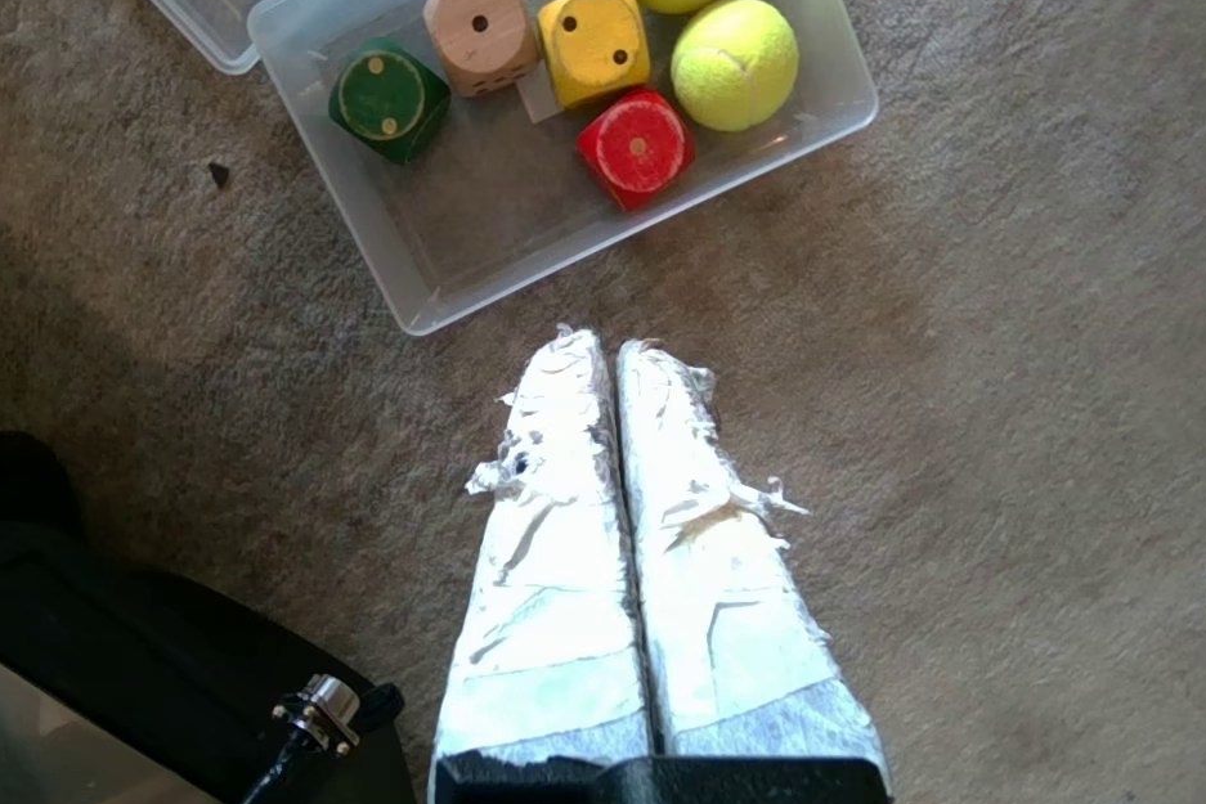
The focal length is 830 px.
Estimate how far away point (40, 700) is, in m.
0.294
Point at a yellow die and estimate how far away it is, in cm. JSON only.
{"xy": [593, 37], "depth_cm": 42.1}
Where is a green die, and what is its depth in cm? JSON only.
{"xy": [388, 104], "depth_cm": 42.9}
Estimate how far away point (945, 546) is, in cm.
54.4
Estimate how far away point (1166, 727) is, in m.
0.580
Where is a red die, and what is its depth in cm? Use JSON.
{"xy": [640, 140], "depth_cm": 43.4}
